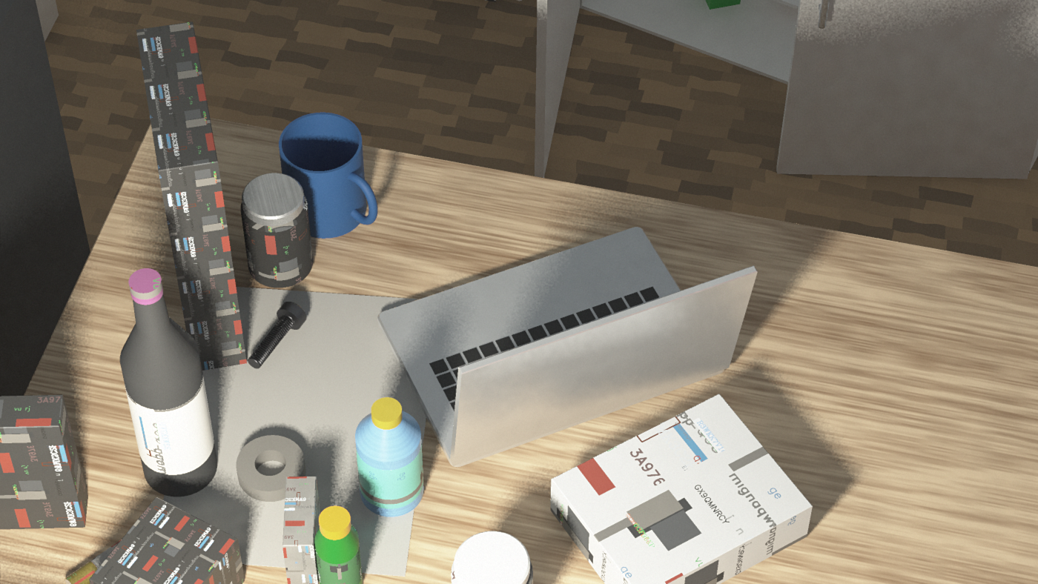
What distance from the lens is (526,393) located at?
7.436 ft

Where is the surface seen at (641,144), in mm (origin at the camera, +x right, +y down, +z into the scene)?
(188, -226, 3498)

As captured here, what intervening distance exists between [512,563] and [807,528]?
321 mm

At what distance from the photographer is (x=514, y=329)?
244.8 centimetres

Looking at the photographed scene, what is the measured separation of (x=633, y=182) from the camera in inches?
135.75

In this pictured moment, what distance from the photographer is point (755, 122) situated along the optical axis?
352.8cm

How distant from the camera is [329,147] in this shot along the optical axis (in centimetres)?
255.7

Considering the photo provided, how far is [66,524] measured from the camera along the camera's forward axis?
7.530 feet

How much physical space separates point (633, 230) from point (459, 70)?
44.01 inches

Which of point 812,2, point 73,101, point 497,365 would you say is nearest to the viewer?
point 497,365

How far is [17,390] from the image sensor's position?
108.97 inches

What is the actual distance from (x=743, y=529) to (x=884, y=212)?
127.1 cm

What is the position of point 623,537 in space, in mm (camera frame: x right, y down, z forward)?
(102, 240, 2230)

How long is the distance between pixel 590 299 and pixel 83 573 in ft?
2.03

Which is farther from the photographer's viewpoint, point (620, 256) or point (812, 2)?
point (812, 2)

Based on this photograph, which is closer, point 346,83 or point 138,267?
point 138,267

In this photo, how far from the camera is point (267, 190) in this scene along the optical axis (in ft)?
7.96
